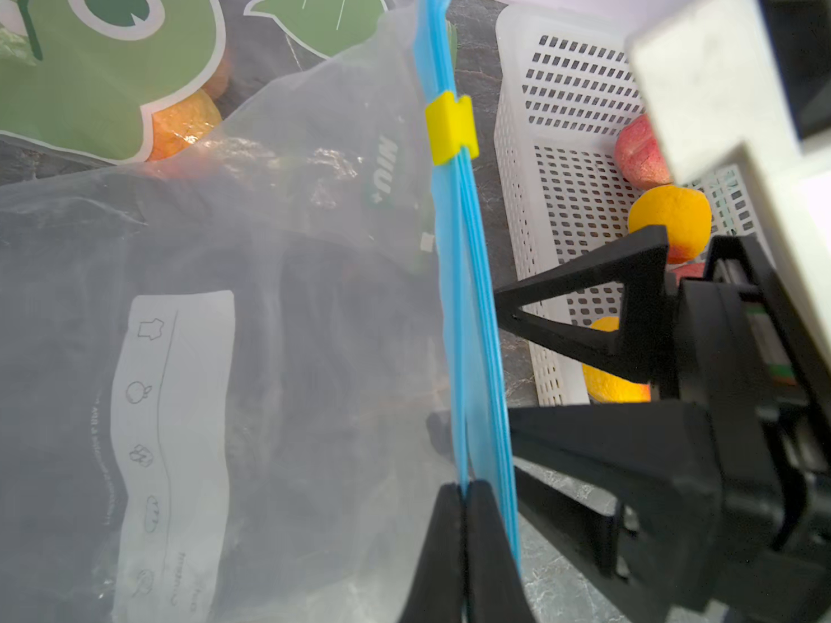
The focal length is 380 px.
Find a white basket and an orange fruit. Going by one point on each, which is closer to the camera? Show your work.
White basket: pixel (570, 95), depth ≈ 38.0 cm
Orange fruit: pixel (190, 119), depth ≈ 25.8 cm
Comparison: 25.8 < 38.0
Closer: orange fruit
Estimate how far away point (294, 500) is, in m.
0.24
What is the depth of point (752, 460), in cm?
7.6
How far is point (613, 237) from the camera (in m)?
0.39
